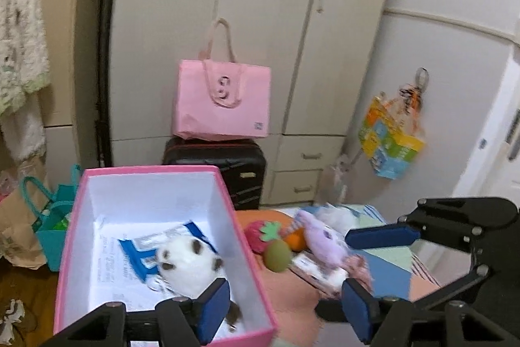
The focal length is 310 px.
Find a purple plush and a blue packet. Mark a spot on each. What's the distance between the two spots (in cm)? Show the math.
Purple plush: at (325, 242), depth ≈ 44.0 cm
Blue packet: at (141, 249), depth ≈ 40.2 cm
Difference in the image plane ≈ 26.4 cm
Depth difference = 44.0 − 40.2 = 3.8 cm
Total distance = √(difference in the image plane² + depth difference²) = √(26.4² + 3.8²) = 26.7 cm
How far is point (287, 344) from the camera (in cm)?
36.7
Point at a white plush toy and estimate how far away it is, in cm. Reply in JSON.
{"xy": [189, 266], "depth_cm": 34.7}
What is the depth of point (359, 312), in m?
0.114
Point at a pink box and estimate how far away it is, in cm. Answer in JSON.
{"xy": [118, 203], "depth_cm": 43.0}
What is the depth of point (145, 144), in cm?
105.0
